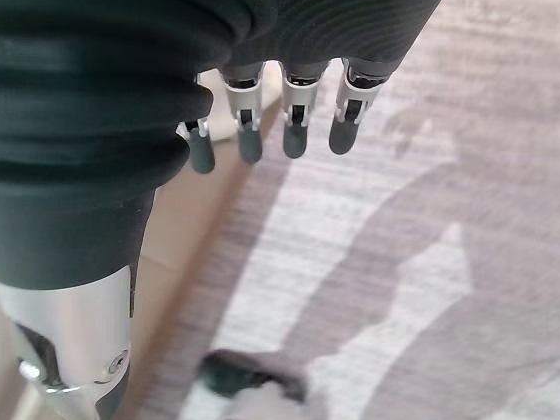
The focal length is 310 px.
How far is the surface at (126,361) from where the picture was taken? around 88 mm
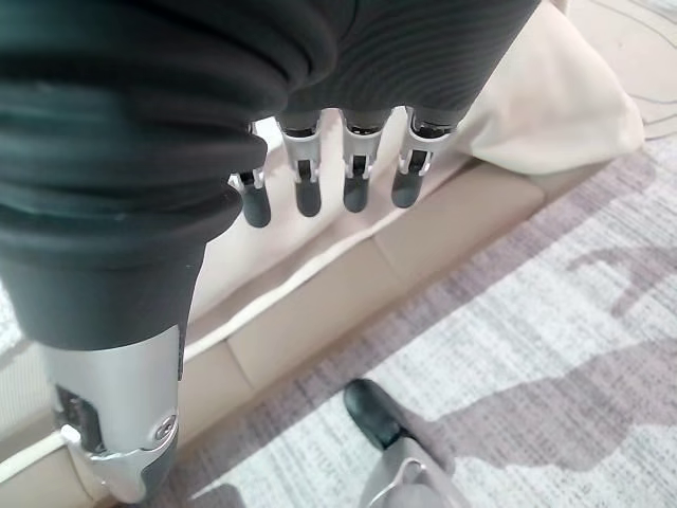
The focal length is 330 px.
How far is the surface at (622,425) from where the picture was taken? around 515 mm
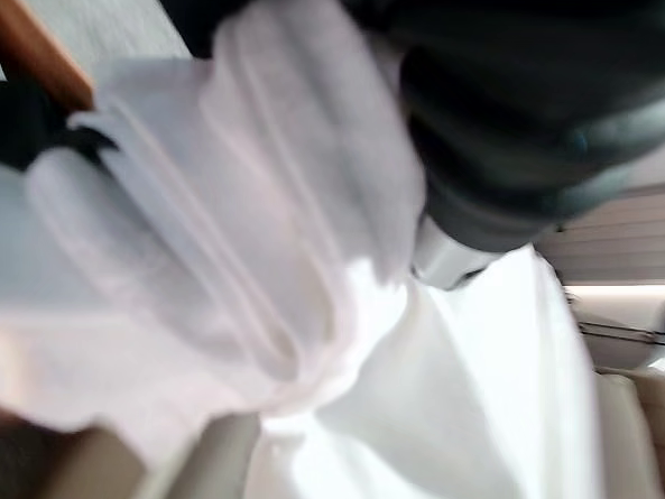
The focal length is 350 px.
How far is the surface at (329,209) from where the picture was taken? around 70 mm
